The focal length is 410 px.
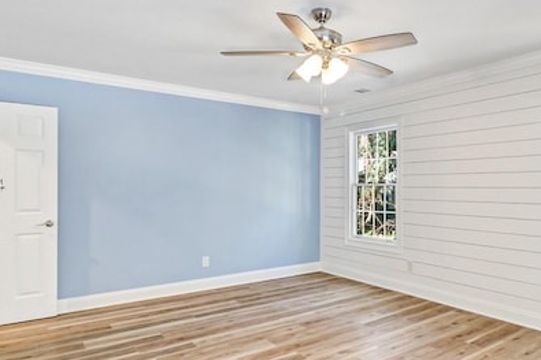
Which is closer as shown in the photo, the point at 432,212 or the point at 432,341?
the point at 432,341

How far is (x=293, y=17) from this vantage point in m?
2.39

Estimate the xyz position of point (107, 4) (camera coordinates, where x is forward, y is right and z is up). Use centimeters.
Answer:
(311, -109, 121)

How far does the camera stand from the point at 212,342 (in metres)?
3.66

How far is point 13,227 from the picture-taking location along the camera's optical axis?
4465 millimetres

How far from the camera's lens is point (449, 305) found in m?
4.34

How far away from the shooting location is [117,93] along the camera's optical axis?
5.09 metres

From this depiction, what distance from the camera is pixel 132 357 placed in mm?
3435

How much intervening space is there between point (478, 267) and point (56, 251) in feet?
14.4

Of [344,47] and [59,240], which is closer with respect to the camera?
[344,47]

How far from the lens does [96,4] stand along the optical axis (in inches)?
123

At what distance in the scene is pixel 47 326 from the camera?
4.32 metres

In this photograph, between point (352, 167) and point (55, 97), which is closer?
point (55, 97)

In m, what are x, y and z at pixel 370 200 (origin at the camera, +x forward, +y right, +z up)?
(5.73, 1.44, -0.29)

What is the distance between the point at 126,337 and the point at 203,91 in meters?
3.03

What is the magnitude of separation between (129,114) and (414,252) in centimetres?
376

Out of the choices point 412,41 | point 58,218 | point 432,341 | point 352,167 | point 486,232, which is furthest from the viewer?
point 352,167

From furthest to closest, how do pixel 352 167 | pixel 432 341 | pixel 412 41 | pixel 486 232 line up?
pixel 352 167 → pixel 486 232 → pixel 432 341 → pixel 412 41

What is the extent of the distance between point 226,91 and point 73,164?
6.43 ft

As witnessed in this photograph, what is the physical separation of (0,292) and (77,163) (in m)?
1.42

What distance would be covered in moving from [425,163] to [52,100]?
4146mm

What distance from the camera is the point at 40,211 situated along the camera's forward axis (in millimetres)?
4579

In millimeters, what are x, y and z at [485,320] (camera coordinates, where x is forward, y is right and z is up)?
(3828, 2149, -1412)
